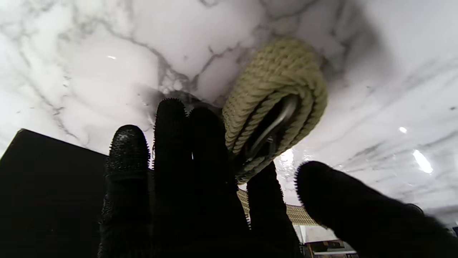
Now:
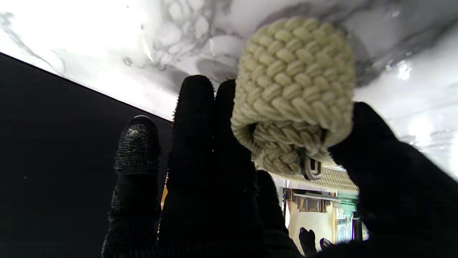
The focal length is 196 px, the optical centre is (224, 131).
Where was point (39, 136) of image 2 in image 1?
[65, 194]
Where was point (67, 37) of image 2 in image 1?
[96, 117]
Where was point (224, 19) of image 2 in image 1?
[195, 93]
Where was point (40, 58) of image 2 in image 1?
[72, 135]
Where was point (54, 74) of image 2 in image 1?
[79, 146]
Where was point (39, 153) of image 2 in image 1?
[63, 208]
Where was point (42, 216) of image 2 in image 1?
out of view
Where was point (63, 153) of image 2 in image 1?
[82, 208]
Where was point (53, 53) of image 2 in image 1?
[83, 130]
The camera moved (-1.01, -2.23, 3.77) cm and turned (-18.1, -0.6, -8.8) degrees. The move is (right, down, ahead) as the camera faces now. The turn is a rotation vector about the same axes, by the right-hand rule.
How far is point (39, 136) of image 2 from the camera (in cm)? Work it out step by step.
Same point in image 1: (65, 194)
Lens distortion: small
Without the rotation = (65, 194) rotated by (18.1, 0.6, 8.8) degrees = (70, 106)
Shift in x = 70 - 39 = 31 px
Pixels from centre = 70 - 224 = -154 px
Depth = (focal length * move right - pixels from centre * move ahead) / shift = (196 * (-1.01) - (-154) * 3.77) / 31 = (-197.96 - (-580.58)) / 31 = 382.62 / 31 = 12.3 cm
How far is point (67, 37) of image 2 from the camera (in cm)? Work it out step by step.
Same point in image 1: (96, 117)
Lens distortion: small
Without the rotation = (96, 117) rotated by (18.1, 0.6, 8.8) degrees = (96, 30)
Shift in x = 96 - 67 = 29 px
Pixels from centre = 96 - 224 = -128 px
Depth = (focal length * move right - pixels from centre * move ahead) / shift = (196 * (-1.01) - (-128) * 3.77) / 29 = (-197.96 - (-482.56)) / 29 = 284.6 / 29 = 9.8 cm
